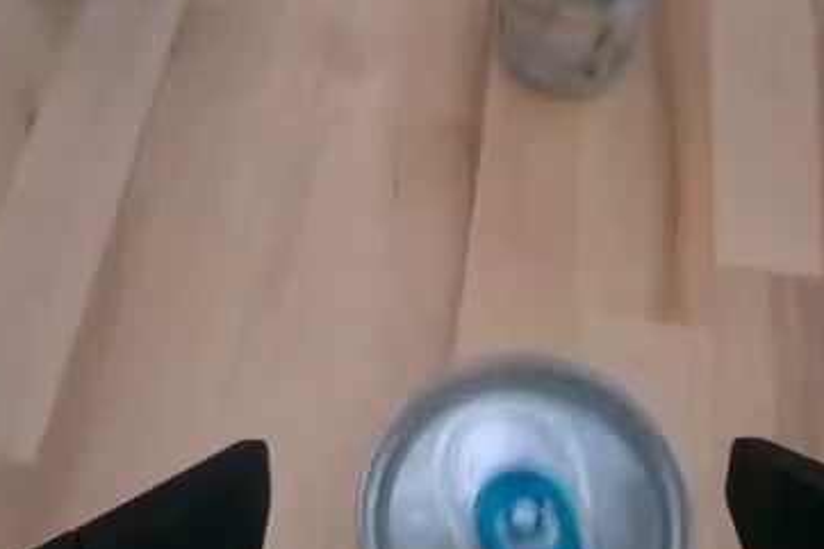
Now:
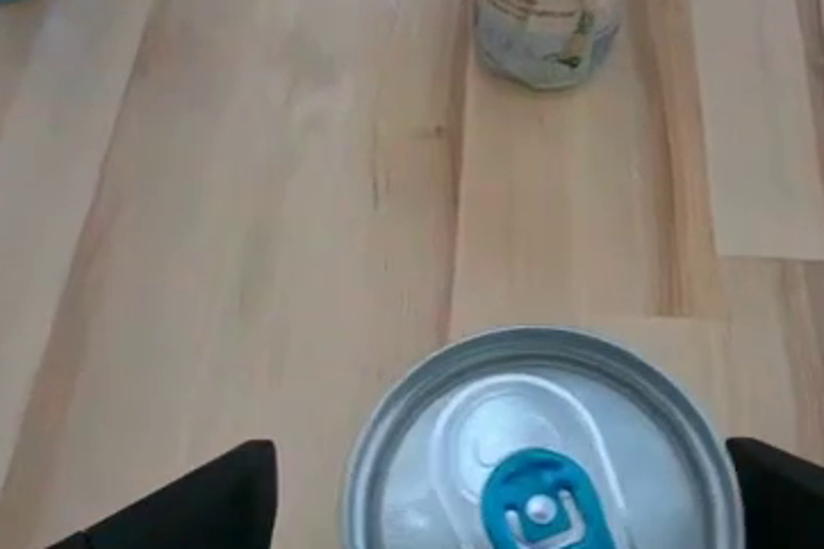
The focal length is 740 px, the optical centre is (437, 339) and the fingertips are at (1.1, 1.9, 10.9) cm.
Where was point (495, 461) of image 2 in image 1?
[488, 474]
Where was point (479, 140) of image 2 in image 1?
[497, 140]
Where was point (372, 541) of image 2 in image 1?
[380, 530]
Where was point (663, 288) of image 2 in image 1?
[662, 294]
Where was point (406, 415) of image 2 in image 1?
[416, 429]
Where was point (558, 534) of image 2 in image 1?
[536, 540]
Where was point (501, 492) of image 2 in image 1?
[491, 502]
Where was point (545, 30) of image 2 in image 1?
[566, 41]
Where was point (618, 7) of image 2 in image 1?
[637, 24]
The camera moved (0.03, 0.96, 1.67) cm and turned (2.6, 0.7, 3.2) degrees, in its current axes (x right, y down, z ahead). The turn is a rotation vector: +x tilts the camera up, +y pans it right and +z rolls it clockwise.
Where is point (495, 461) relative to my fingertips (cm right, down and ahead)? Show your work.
In image 1: (488, 474)
Lens distortion: small
Without the rotation = (488, 474) rotated by (-2.6, -0.7, -3.2) degrees = (488, 506)
Disparity in y = 506 - 461 = 45 px
Pixels from centre = 506 - 339 = 167 px
Depth = (focal length × move down - pixels from centre × move ahead) / disparity = (740 × 0.96 - 167 × 1.67) / 45 = (710.4 - 278.89) / 45 = 431.51 / 45 = 9.6 cm
Right of the camera = (x - centre x) × depth / focal length = (495 - 437) × 9.6 / 740 = 0.8 cm
Down from the camera = (y - centre y) × depth / focal length = (461 - 339) × 9.6 / 740 = 1.6 cm
From the fingertips = (right, down, depth) - fingertips = (0.8, 1.6, 9.6) - (1.1, 1.9, 10.9) = (-0.3, -0.3, -1.3) cm
Between the fingers? yes
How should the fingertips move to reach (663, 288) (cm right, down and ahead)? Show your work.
In image 1: (662, 294)
Lens distortion: small
Without the rotation = (662, 294) rotated by (-2.6, -0.7, -3.2) degrees = (650, 316)
Disparity in y = 316 - 288 = 28 px
Pixels from centre = 316 - 339 = -23 px
Depth = (focal length × move down - pixels from centre × move ahead) / disparity = (740 × 0.96 - (-23) × 1.67) / 28 = (710.4 - (-38.41)) / 28 = 748.81 / 28 = 26.7 cm
Right of the camera = (x - centre x) × depth / focal length = (663 - 437) × 26.7 / 740 = 8.2 cm
Down from the camera = (y - centre y) × depth / focal length = (288 - 339) × 26.7 / 740 = -1.8 cm
From the fingertips = (right, down, depth) - fingertips = (8.2, -1.8, 26.7) - (1.1, 1.9, 10.9) = (7.1, -3.7, 15.8) cm
Between the fingers? no
